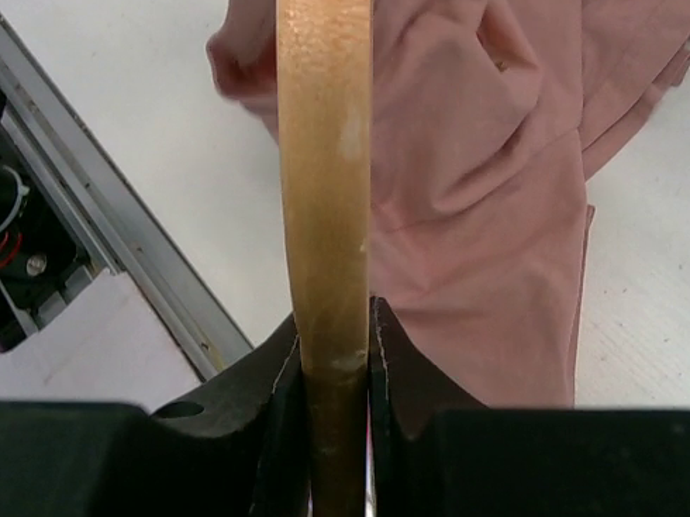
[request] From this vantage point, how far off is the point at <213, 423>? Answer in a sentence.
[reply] The estimated depth of the point at <213, 423> from the camera is 6.9 centimetres.
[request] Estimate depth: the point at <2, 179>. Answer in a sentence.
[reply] The distance from the camera to the point at <2, 179> comes out to 45.4 centimetres.
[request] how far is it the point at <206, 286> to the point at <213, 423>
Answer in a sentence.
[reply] Measured point to point, the point at <206, 286> and the point at <213, 423> are 35.0 centimetres apart.
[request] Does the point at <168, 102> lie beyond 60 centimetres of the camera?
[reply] No.
